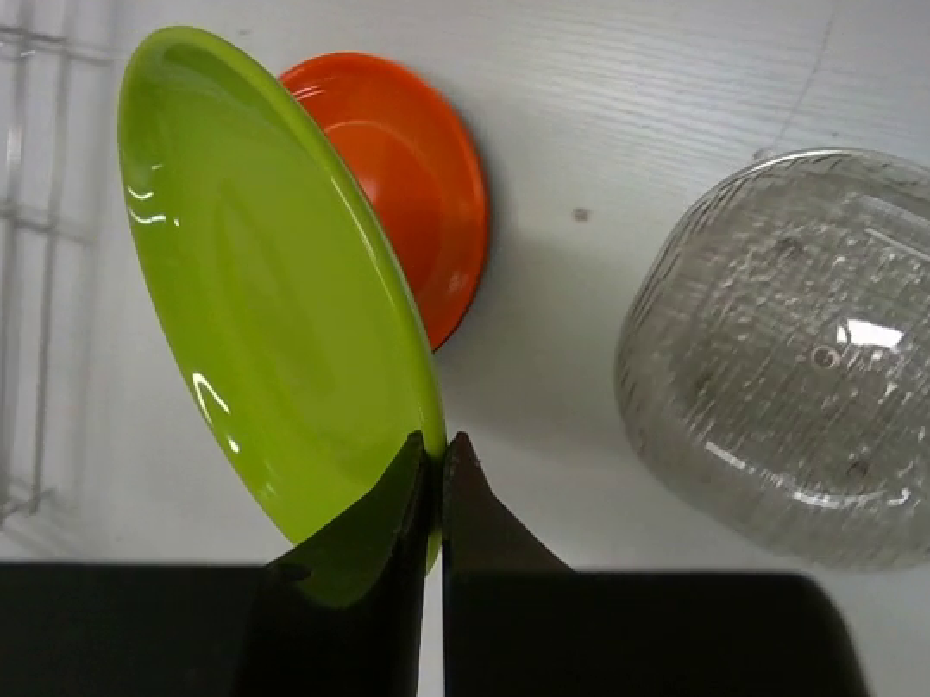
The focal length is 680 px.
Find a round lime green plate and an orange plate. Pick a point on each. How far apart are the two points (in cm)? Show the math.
Round lime green plate: pixel (275, 282), depth ≈ 19.7 cm
Orange plate: pixel (397, 135), depth ≈ 31.8 cm
Gap across the image ≈ 8.9 cm
Depth gap = 31.8 − 19.7 = 12.1 cm
Total distance = √(gap across the image² + depth gap²) = √(8.9² + 12.1²) = 15.0 cm
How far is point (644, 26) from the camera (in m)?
0.270
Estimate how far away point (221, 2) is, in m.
0.354
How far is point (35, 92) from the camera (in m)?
0.424
